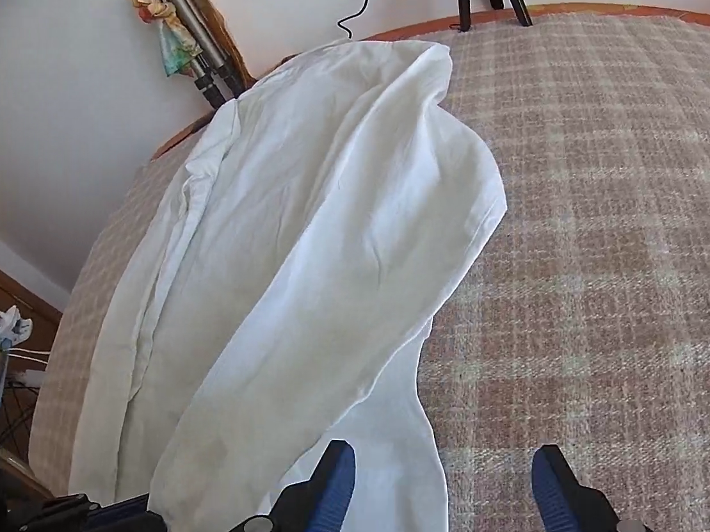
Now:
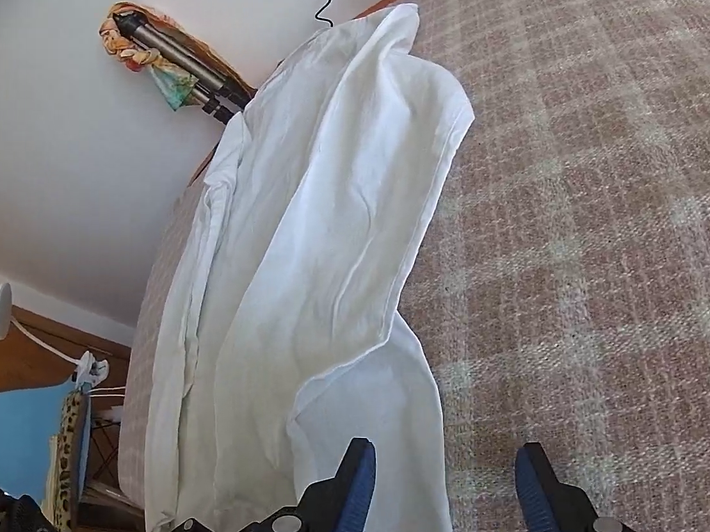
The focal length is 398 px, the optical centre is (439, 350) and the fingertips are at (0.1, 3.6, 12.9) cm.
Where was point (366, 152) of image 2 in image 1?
[389, 204]
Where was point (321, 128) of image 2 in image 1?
[341, 158]
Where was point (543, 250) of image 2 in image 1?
[556, 362]
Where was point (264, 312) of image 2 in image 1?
[250, 344]
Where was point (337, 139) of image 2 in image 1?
[358, 178]
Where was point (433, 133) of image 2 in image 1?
[468, 210]
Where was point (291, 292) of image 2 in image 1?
[280, 330]
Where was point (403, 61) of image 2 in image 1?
[442, 117]
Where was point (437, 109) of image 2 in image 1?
[475, 185]
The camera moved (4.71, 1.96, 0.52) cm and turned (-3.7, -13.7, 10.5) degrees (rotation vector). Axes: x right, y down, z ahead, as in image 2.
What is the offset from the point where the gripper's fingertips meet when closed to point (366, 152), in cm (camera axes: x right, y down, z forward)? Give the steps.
Match in image 1: (389, 204)
Lens distortion: noticeable, but triangulation still works here
Corrected for the turn = (389, 204) rotated by (3.7, 13.7, -10.5) degrees = (455, 179)
Parallax in x = 455 - 366 = 89 px
Pixels from centre = 455 - 439 = 16 px
Depth = (focal length * move right - pixels from centre * move ahead) / parallax = (398 * 4.71 - 16 * 0.52) / 89 = (1874.58 - 8.32) / 89 = 1866.26 / 89 = 21.0 cm
Right of the camera ≈ -4.3 cm
Down from the camera ≈ -11.7 cm
Offset = (right, down, depth) - fingertips = (-4.3, -11.7, 21.0) - (0.1, 3.6, 12.9) = (-4.4, -15.3, 8.1) cm
Would closing now pinch that exact spot? no
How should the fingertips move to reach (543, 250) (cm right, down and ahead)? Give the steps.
Match in image 1: (556, 362)
Lens distortion: small
Corrected for the turn = (556, 362) rotated by (3.7, 13.7, -10.5) degrees = (667, 303)
Parallax in x = 667 - 543 = 124 px
Pixels from centre = 667 - 439 = 228 px
Depth = (focal length * move right - pixels from centre * move ahead) / parallax = (398 * 4.71 - 228 * 0.52) / 124 = (1874.58 - 118.56) / 124 = 1756.02 / 124 = 14.2 cm
Right of the camera ≈ 3.8 cm
Down from the camera ≈ -3.7 cm
Offset = (right, down, depth) - fingertips = (3.8, -3.7, 14.2) - (0.1, 3.6, 12.9) = (3.7, -7.3, 1.3) cm
Would closing now pinch that exact spot? no
